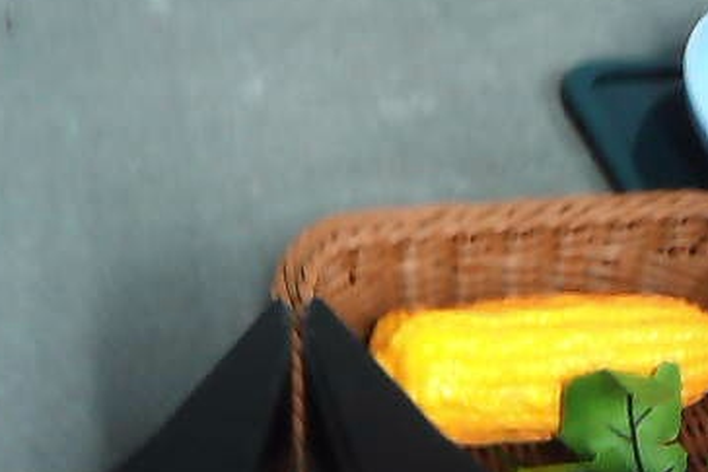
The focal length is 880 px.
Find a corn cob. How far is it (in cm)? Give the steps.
Location: (485, 368)
Opposite edges: (548, 296), (559, 420)
Size in the image = √((559 - 548)² + (420 - 296)²) = 124 px
Actual size ≈ 4.0 cm
Depth = focal length × actual size / size in the image = 880 × 4.0 / 124 = 28.4 cm
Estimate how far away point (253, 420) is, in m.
0.091
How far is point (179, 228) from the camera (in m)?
0.383
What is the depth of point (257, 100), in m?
0.444
